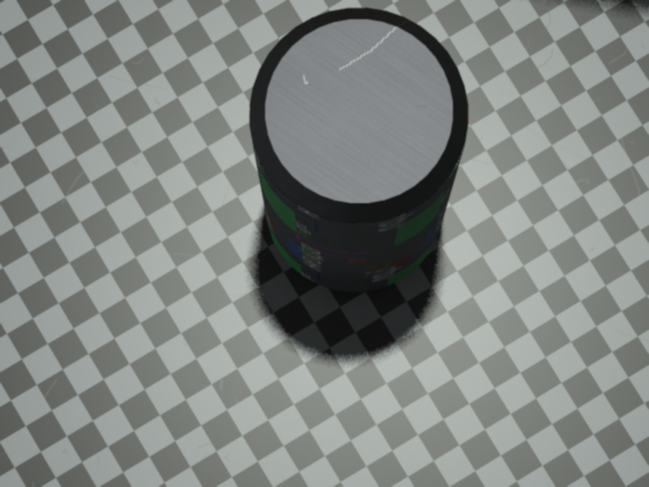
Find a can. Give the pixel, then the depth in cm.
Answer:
(357, 145), 52.7 cm

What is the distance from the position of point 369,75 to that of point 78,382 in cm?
17.0

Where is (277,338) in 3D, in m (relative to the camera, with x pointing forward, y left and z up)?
(0.655, 0.014, -0.028)

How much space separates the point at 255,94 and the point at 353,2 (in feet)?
0.478

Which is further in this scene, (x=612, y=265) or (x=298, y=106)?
(x=612, y=265)

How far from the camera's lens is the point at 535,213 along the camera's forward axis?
66.0cm

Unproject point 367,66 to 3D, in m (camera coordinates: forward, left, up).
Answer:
(0.530, -0.010, 0.042)

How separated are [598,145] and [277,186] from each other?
0.164m

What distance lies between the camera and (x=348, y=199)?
1.724 ft

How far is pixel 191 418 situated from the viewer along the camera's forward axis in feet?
2.138

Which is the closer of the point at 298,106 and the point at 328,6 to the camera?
the point at 298,106

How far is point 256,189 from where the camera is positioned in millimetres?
662

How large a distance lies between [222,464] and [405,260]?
0.086m

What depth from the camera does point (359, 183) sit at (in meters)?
0.526

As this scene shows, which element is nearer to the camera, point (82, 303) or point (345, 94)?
point (345, 94)

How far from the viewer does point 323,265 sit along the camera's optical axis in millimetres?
611

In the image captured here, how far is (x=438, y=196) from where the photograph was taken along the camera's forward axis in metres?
0.542

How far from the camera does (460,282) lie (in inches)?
25.88
